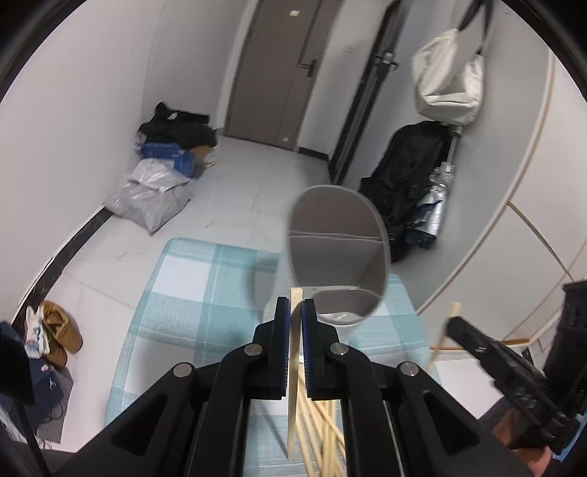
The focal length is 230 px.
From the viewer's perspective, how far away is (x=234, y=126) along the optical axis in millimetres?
2200

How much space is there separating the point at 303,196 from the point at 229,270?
18.3 cm

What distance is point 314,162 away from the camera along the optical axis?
87.62 inches

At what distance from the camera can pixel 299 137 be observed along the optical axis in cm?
226.3

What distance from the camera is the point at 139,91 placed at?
0.741m

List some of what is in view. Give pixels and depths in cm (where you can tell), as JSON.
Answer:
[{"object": "grey divided utensil holder", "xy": [338, 257], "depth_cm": 22.6}, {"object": "teal checked cloth", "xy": [191, 278], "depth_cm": 30.1}, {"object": "wooden chopstick", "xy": [293, 367]}]

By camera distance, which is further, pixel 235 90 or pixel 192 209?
pixel 235 90

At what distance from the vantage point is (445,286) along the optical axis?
0.438 meters

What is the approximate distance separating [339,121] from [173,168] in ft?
5.903

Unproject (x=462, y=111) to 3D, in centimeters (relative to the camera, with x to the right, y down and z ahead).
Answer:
(37.7, -31.0, 32.5)

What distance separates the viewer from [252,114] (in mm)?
2113

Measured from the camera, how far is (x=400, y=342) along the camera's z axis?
0.306 metres

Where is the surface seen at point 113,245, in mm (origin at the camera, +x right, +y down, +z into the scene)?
(-791, -20, 768)

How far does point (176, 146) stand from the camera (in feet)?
3.213

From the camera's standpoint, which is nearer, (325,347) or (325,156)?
(325,347)

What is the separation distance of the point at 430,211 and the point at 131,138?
4.373 feet

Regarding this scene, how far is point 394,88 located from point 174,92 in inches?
52.68

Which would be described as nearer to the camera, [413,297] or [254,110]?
[413,297]
